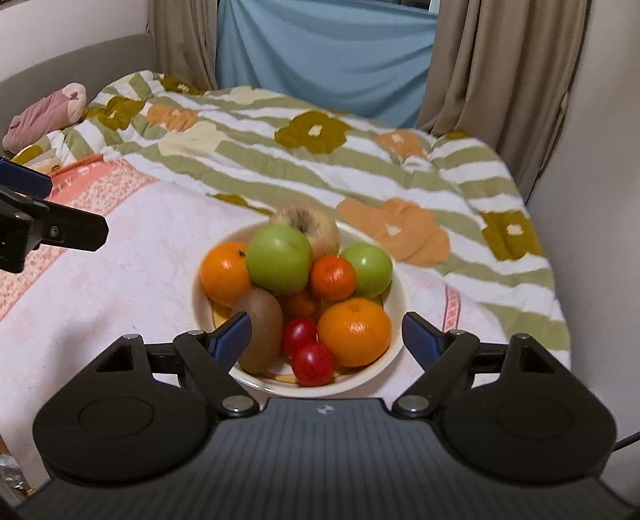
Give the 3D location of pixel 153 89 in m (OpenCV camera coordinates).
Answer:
(-0.812, -0.757, 1.098)

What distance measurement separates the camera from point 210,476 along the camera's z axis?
0.035 meters

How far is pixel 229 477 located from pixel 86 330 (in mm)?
287

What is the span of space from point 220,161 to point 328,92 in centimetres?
84.3

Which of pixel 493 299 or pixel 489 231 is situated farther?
pixel 489 231

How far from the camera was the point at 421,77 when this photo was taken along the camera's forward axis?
119.7 centimetres

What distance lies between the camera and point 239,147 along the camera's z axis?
83.6 cm

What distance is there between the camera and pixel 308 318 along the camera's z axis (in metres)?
0.239

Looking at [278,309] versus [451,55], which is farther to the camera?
[451,55]

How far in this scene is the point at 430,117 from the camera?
114.5 cm

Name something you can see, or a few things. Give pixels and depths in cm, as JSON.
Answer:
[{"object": "yellow-red apple", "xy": [316, 228], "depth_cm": 27.0}, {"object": "small tangerine", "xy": [332, 278], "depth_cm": 23.3}, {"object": "cream bowl", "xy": [400, 288], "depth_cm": 27.3}, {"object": "pink cloth", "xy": [120, 280], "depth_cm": 26.8}, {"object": "brown kiwi", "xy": [260, 320], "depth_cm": 20.3}]

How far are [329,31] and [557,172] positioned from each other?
1.219m

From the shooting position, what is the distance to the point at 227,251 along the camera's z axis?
9.70 inches

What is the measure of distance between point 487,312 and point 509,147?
112.7 centimetres

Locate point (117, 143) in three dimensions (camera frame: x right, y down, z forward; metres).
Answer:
(-0.765, -0.386, 0.856)

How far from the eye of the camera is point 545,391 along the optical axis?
51mm

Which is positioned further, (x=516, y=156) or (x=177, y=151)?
(x=516, y=156)

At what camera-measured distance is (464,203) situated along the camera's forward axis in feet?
2.430
